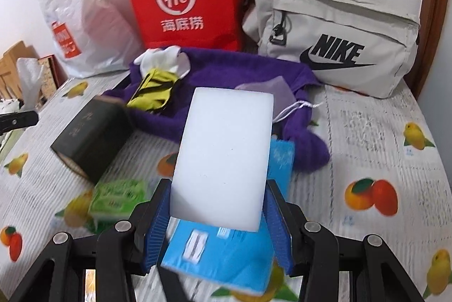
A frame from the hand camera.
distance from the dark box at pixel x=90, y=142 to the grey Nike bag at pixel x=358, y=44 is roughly 17 inches
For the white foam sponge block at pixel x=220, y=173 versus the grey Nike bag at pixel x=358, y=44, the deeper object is the grey Nike bag.
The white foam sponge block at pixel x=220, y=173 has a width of 2 inches.
